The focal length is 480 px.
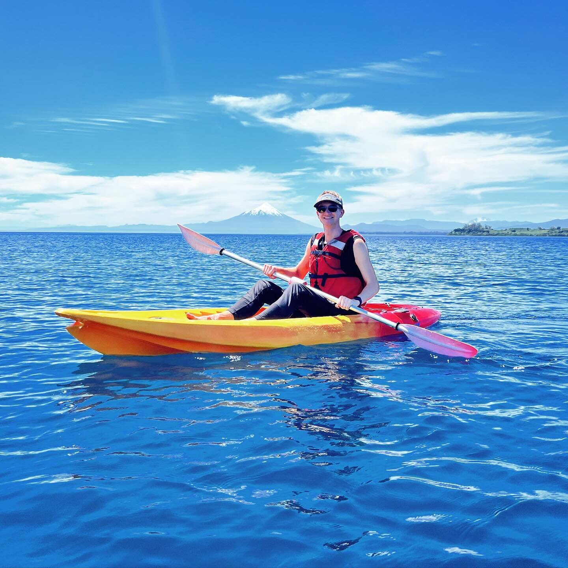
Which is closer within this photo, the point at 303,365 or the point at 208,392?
the point at 208,392

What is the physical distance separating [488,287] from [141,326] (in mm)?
12215

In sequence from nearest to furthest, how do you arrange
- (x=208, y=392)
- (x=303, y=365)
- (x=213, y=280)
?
(x=208, y=392) → (x=303, y=365) → (x=213, y=280)

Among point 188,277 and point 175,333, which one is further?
point 188,277

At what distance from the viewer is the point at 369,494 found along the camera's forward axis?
117 inches

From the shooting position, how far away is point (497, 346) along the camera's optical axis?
22.6ft

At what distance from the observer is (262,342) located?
6.27 metres

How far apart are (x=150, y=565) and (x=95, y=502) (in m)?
0.70

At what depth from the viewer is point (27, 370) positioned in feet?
18.3

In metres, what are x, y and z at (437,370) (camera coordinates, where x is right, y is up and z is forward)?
(1.86, -1.04, 5.83)

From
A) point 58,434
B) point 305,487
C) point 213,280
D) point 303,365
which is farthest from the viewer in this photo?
point 213,280

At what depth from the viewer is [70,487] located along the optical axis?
10.00 feet

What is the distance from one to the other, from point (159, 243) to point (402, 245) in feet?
128

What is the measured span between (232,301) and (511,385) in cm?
729

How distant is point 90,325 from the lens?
5.70m

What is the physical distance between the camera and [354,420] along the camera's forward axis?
4.13 meters

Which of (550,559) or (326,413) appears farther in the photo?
(326,413)

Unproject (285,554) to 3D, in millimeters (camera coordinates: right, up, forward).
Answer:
(9, -1378, 2453)

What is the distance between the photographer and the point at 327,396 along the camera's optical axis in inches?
187

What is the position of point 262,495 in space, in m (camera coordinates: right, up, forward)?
(-0.13, -1.30, 2.96)

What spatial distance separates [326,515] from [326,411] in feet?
5.16

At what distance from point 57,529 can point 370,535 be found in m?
1.71

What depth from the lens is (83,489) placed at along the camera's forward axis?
3.02 m
